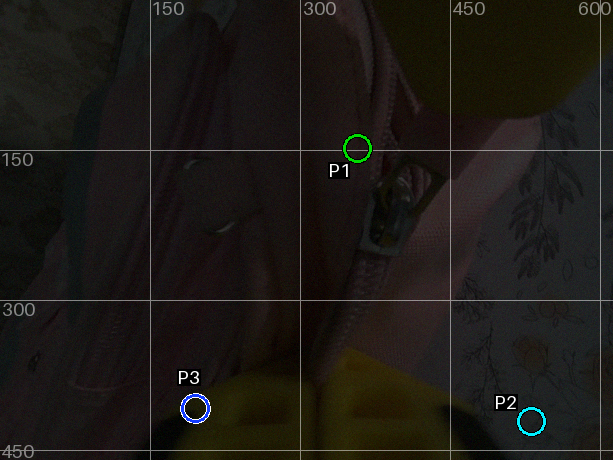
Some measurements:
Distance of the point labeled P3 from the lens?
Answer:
2.6 inches.
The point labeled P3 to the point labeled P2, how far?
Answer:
7.9 inches.
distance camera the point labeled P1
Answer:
2.6 inches.
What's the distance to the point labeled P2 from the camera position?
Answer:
7.6 inches.
